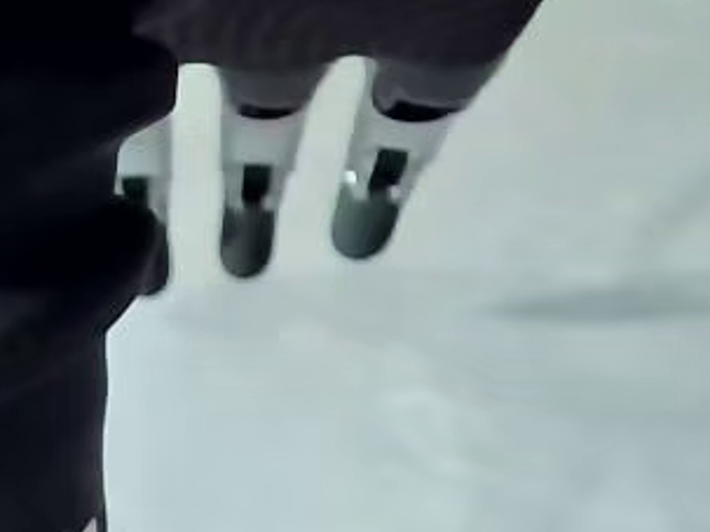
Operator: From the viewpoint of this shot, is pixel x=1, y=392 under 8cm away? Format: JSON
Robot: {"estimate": true}
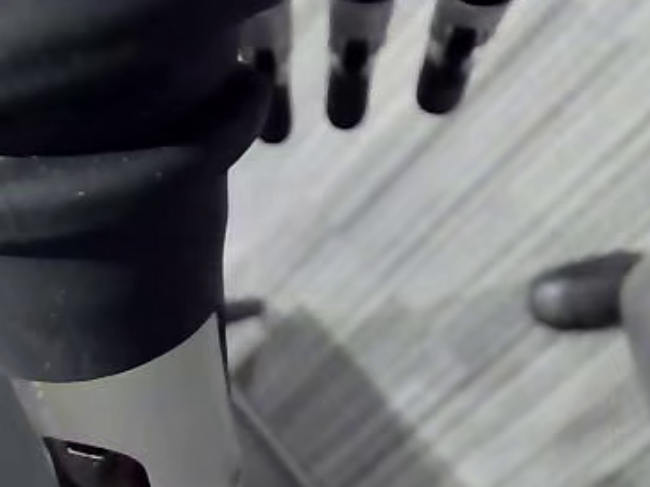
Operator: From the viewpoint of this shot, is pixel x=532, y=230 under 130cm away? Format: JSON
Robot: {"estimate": true}
